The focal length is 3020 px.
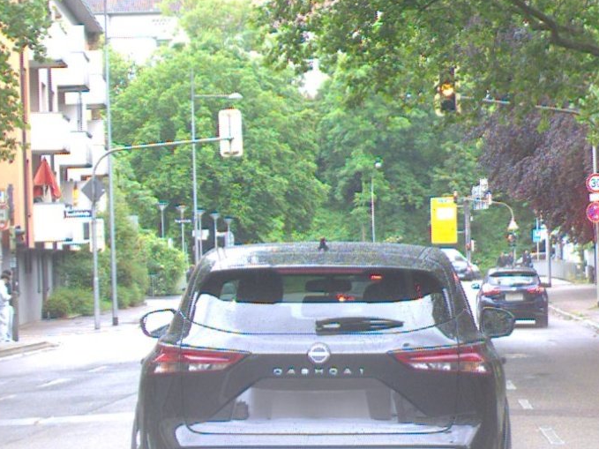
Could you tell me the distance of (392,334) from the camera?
13.7m

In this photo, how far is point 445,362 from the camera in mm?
13651

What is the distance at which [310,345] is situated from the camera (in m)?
13.7

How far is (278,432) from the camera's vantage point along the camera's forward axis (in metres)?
13.6

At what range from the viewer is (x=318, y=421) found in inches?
536

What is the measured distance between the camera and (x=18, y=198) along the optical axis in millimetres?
74960

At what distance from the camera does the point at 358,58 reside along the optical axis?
2536 inches
